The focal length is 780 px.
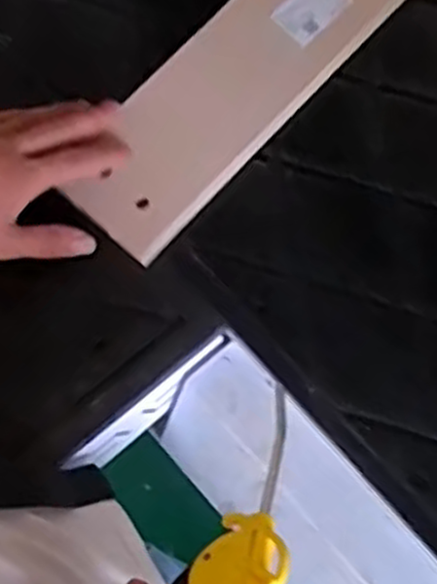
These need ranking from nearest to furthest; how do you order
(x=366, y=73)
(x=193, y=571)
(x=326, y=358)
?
(x=193, y=571) < (x=326, y=358) < (x=366, y=73)

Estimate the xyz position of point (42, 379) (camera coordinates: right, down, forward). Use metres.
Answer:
(-0.132, 0.067, 0.593)

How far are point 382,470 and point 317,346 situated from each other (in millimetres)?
107

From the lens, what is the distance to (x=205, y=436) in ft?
2.250

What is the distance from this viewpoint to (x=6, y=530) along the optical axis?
43.3 cm

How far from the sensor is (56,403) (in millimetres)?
590

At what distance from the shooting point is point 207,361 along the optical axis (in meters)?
0.631

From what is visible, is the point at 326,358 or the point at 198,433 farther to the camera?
the point at 198,433

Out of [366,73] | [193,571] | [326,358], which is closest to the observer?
[193,571]

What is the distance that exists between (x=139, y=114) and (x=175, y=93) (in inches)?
1.31

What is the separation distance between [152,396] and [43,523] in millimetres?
174

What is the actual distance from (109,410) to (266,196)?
0.209 metres

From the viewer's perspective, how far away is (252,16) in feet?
2.183

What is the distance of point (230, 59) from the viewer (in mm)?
655

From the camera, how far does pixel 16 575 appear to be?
407 millimetres

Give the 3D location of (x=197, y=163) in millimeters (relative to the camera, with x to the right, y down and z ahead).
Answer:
(-16, -98, 630)

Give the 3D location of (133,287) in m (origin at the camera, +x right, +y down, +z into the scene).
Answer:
(-0.065, -0.002, 0.614)

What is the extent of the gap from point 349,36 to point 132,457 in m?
0.924

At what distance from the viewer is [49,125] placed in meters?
0.621

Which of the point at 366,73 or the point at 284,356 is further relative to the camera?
the point at 366,73

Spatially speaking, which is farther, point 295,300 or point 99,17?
point 99,17

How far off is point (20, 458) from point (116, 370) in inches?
3.76

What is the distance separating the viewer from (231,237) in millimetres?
624
